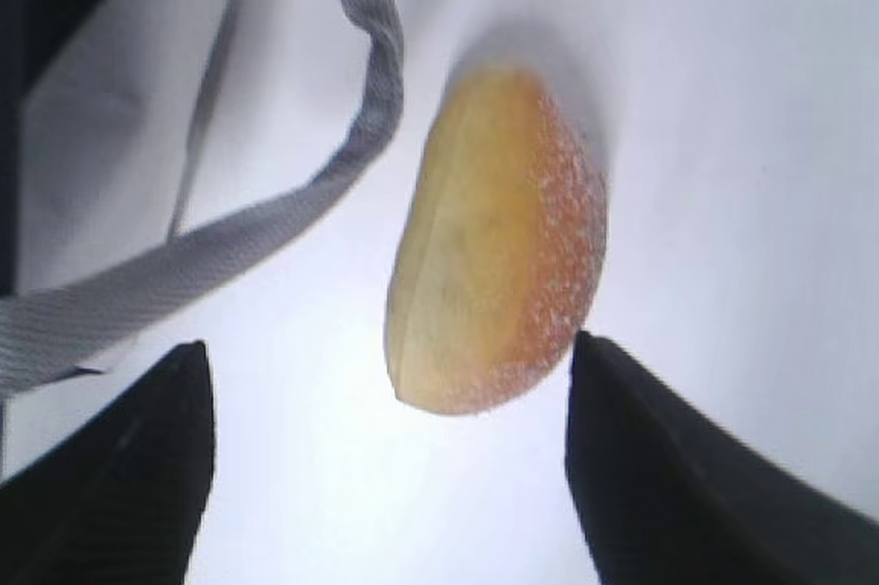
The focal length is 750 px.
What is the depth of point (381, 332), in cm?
29.3
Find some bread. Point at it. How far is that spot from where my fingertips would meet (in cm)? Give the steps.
Where the fingertips would meet: pixel (387, 392), depth ≈ 12.1 cm
Bread: pixel (498, 241), depth ≈ 21.4 cm
Forward = object depth - fingertip depth = 21.4 - 12.1 = 9.3 cm
Right of the fingertips ≈ 3.1 cm
Down from the fingertips ≈ -2.4 cm
Straight-line distance = √(forward² + right² + down²) = √(9.3² + 3.1² + (-2.4)²) = 10.1 cm
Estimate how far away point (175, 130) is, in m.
0.280
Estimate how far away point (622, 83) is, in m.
0.255
